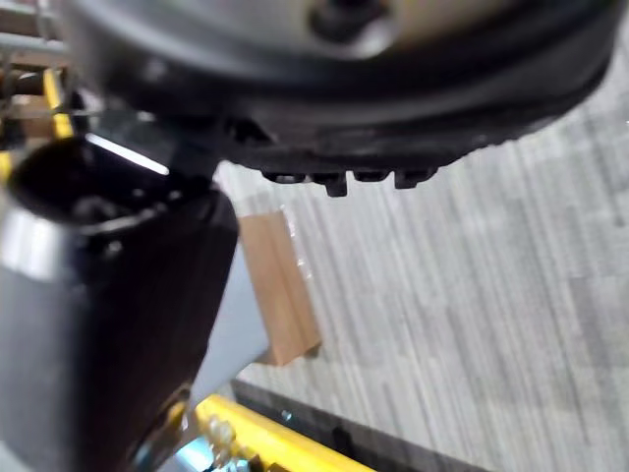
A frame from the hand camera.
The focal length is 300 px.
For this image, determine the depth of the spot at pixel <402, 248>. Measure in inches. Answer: Approximately 36.3 inches.
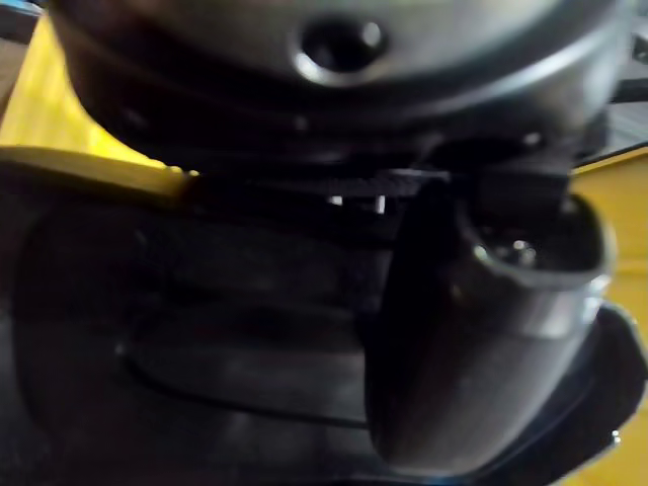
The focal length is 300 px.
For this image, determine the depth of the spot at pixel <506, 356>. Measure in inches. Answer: Approximately 2.0 inches.
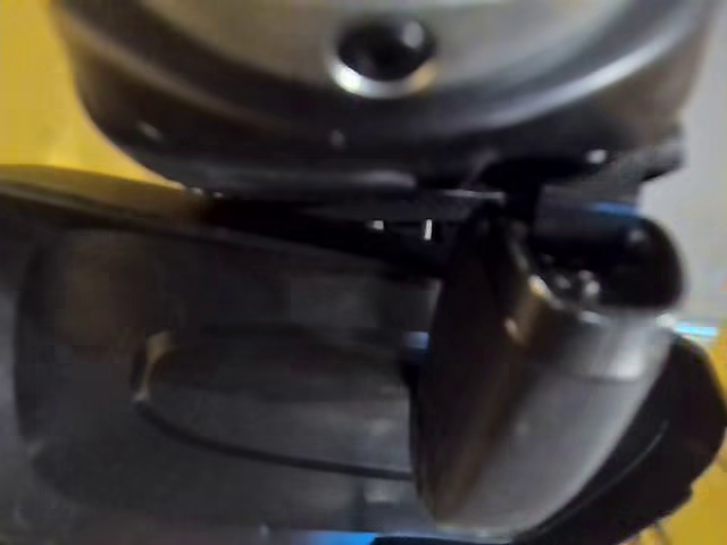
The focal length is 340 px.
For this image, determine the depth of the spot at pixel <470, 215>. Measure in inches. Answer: Approximately 2.4 inches.
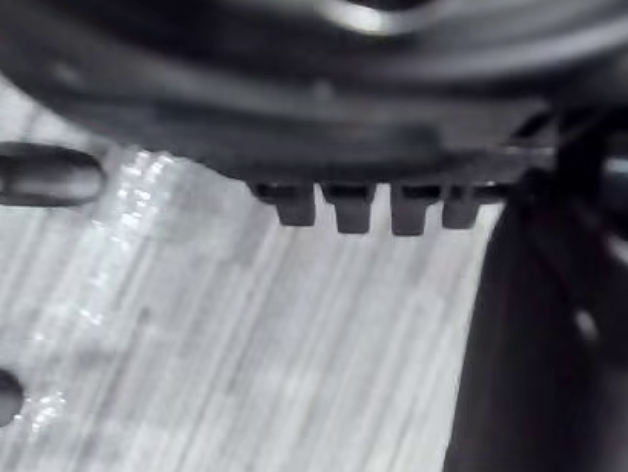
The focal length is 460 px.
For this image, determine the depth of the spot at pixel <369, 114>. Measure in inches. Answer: Approximately 2.0 inches.
